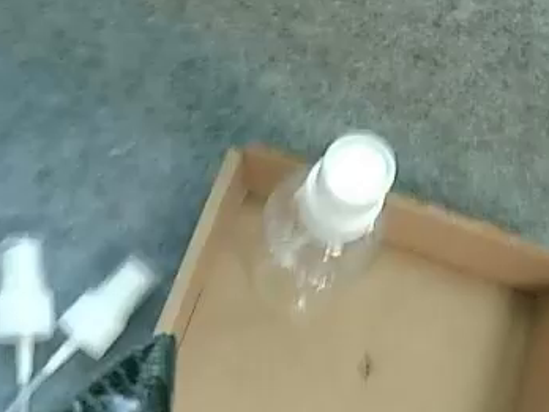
At what distance from the camera does the point at <499, 29> appear?

That's 35.3 cm.

Please give distance of the point at <499, 29> from the point at <341, 116>.

Close to 9.1 cm.

I want to know how far the point at <341, 116> is from the camera.

Estimated at 33.4 cm.

Let me know the depth of the point at <202, 188>.

About 31.7 cm from the camera.

Less than 20 cm from the camera: is that where the point at <376, 340> is? Return a boolean.

false

what is distance of the point at <33, 171> to the camera

The camera is 31.3 cm from the point at <33, 171>.

